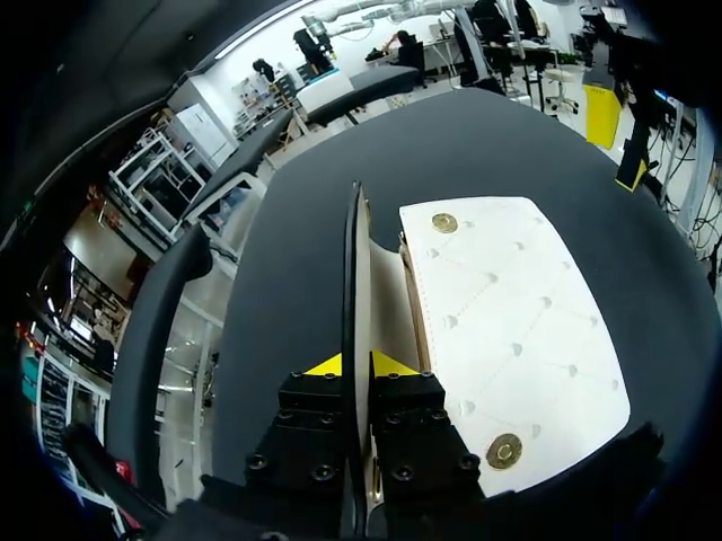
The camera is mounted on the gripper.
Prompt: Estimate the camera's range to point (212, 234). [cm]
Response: 155 centimetres

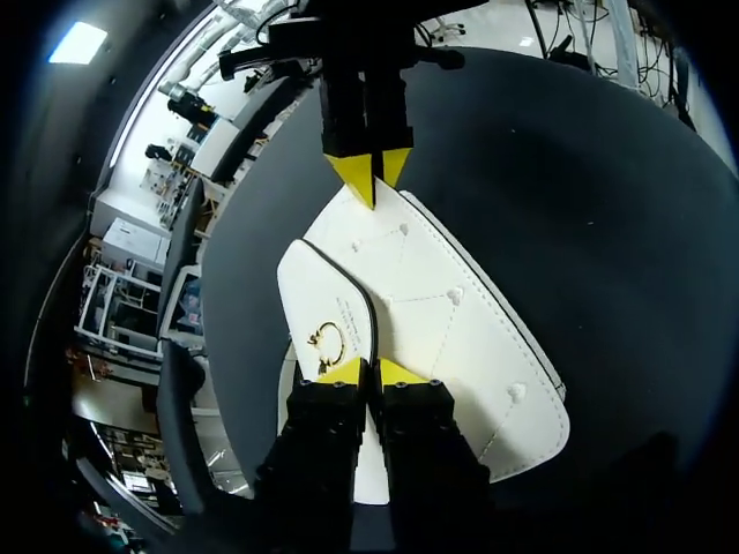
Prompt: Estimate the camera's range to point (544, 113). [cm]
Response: 14 centimetres

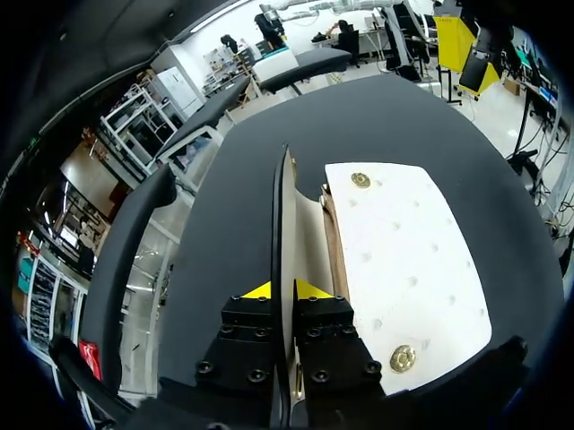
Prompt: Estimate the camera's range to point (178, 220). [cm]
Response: 207 centimetres

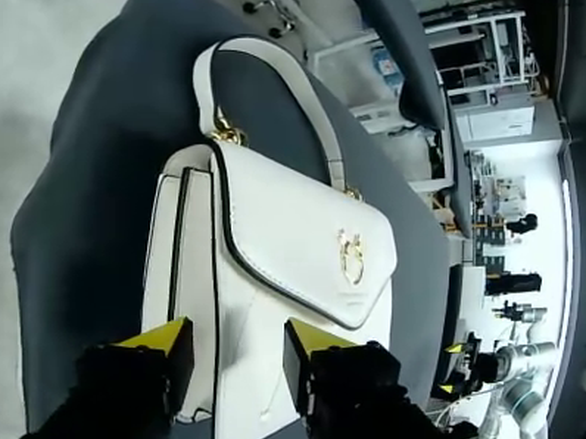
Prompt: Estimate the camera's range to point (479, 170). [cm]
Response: 519 centimetres

